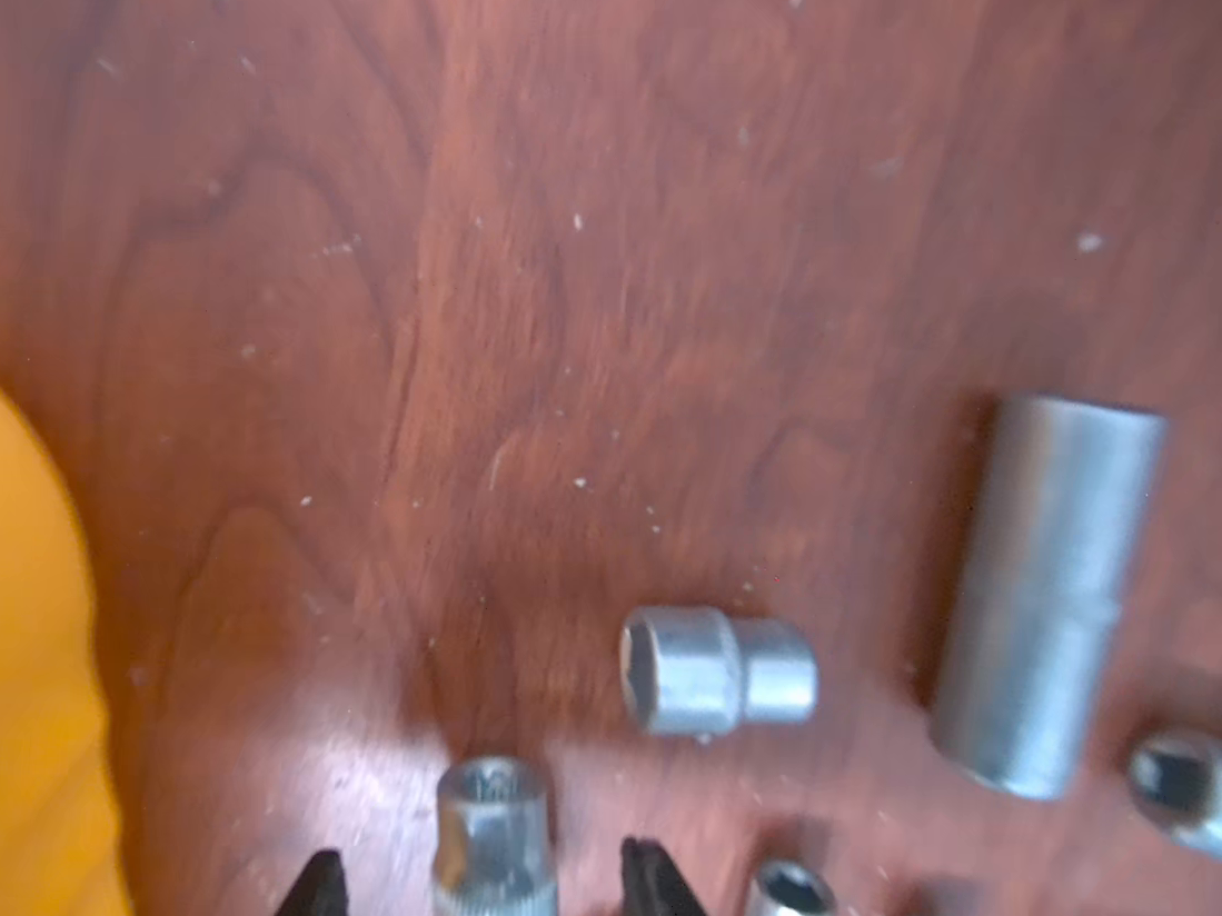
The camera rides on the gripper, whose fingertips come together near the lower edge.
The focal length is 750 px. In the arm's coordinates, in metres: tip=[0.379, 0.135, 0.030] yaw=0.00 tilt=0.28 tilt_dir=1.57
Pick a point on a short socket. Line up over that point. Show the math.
Short socket: pixel (494, 889)
Going straight down, the gripper lands at: (505, 871)
Offset right in the picture ≈ -0.002 m
Offset up in the picture ≈ -0.003 m
Picture right, in the arm's axes = (cos(yaw), sin(yaw)) = (cos(0.00), sin(0.00)) = (1.000, 0.000)
Picture up, in the arm's axes = (-sin(yaw), cos(yaw)) = (0.000, 1.000)
Move = offset right × picture right + offset up × picture up = -0.002 × (1.000, 0.000) + (-0.003) × (0.000, 1.000) = (-0.002, -0.003) m
Goal = tip + move = (0.379, 0.135) + (-0.002, -0.003) = (0.377, 0.132) m
Length of the move = √((-0.002)² + (-0.003)²) = 0.004 m
Lined up to begin with (within 0.02 m)? 0.004 < 0.02, so yes
